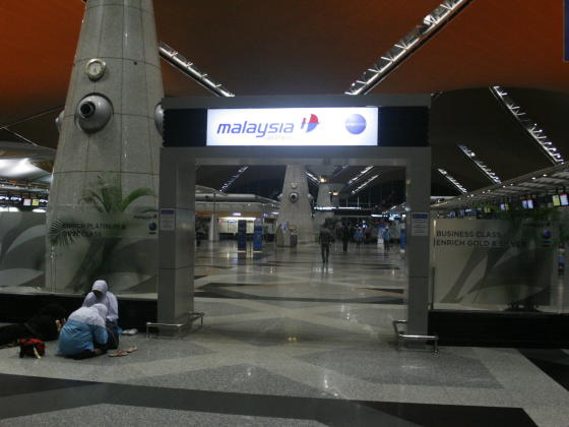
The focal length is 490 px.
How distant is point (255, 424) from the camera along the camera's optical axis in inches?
164

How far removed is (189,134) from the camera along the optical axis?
7537 mm

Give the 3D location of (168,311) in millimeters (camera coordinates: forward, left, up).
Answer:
(7614, 1813, -1527)

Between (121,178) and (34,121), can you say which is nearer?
(121,178)

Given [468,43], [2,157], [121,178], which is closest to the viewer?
[121,178]

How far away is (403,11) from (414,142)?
14810 mm

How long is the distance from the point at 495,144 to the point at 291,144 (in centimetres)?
4298

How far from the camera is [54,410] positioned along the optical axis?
440 cm

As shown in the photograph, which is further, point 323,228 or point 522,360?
point 323,228

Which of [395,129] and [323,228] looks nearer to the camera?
[395,129]

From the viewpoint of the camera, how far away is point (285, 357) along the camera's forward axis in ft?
21.2

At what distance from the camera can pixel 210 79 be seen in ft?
98.2

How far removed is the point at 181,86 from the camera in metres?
30.0

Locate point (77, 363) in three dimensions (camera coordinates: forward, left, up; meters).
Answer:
(5.97, 2.54, -1.84)

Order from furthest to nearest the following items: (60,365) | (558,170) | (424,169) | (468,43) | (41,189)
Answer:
(41,189), (468,43), (558,170), (424,169), (60,365)

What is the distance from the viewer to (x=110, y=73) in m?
11.1

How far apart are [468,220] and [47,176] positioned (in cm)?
3470

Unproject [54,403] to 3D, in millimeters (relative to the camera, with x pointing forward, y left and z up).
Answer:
(4587, 2174, -1789)

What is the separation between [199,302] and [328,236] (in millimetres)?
12004

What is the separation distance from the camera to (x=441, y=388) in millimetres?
5317

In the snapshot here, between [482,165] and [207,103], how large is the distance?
56.0m

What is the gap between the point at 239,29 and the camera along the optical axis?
75.6 ft

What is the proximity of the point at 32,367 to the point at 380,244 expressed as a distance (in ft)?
125
